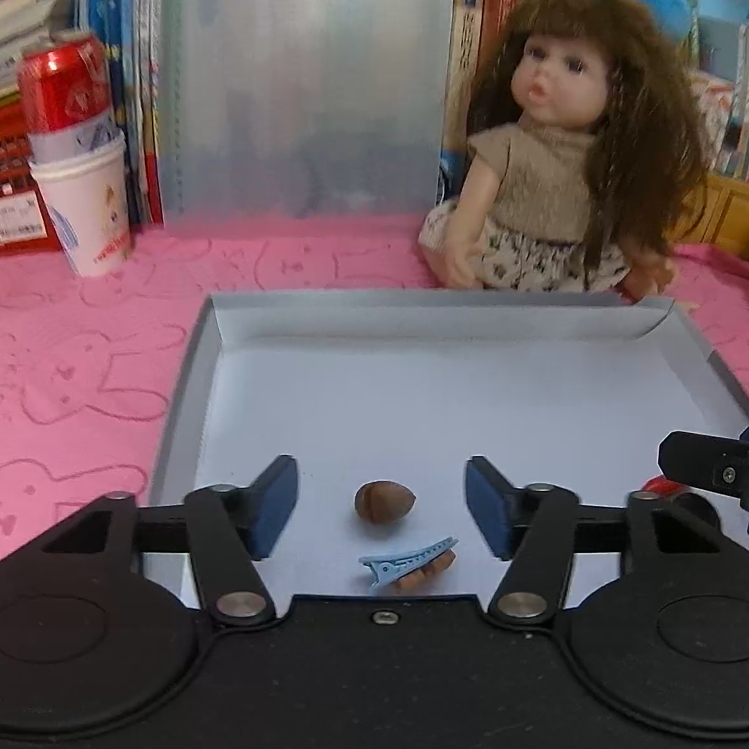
Operator: To reach the doll from the image centre, should the gripper move towards or away from the image's left edge?
Robot: away from
Operator: In a vertically flipped version of this photo, is the doll on the right or left?
Robot: right
Operator: Switching sharp focus from the doll to the binder clip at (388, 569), should the focus distance move nearer or farther?
Robot: nearer
